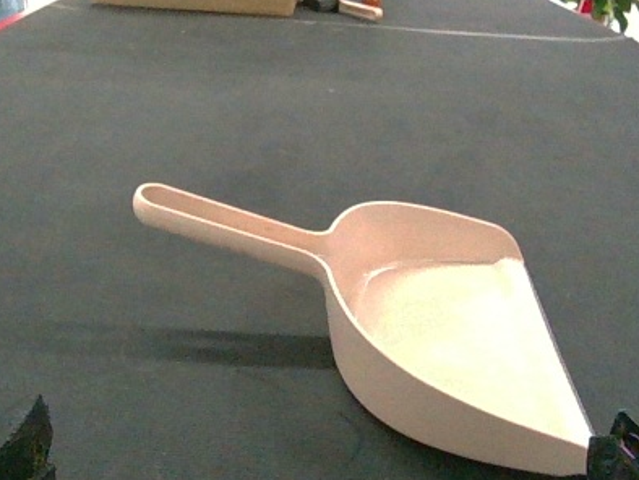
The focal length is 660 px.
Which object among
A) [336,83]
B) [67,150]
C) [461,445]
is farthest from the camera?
[336,83]

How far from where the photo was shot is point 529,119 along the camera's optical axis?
929 millimetres

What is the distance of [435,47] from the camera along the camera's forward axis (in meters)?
1.276

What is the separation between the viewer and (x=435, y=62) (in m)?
1.170

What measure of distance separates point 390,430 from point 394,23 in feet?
4.109

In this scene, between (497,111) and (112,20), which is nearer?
(497,111)

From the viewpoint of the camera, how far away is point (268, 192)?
65.9 cm

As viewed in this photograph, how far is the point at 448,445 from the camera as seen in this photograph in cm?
35.3

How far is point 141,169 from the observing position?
687 millimetres

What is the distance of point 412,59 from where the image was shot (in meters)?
1.185

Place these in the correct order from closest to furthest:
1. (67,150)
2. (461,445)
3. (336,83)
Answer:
1. (461,445)
2. (67,150)
3. (336,83)

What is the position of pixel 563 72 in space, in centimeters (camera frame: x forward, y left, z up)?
(116.1, -42.4, 29.3)

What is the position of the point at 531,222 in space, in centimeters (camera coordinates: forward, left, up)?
(64.0, -20.4, 1.6)

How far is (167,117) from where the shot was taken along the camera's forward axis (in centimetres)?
83.7

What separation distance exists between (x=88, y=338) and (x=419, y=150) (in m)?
0.494

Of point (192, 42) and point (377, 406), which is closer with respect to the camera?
point (377, 406)

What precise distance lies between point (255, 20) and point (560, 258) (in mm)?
1020

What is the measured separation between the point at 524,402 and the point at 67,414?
0.896 feet

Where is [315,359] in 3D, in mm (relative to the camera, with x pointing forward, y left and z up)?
(427, 3, -78)

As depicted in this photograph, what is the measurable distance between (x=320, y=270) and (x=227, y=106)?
55.0 cm

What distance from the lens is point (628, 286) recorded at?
1.788 feet

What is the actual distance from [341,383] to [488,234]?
203 millimetres

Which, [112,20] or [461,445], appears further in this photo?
[112,20]
